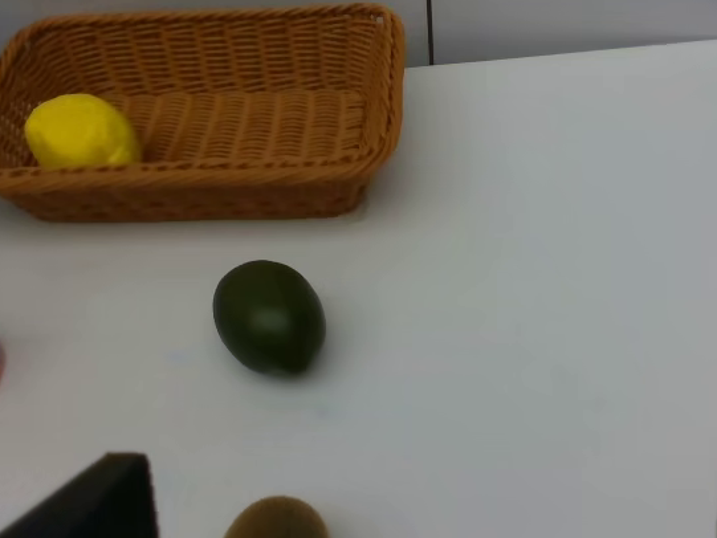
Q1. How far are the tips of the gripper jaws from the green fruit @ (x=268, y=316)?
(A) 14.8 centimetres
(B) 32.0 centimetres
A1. B

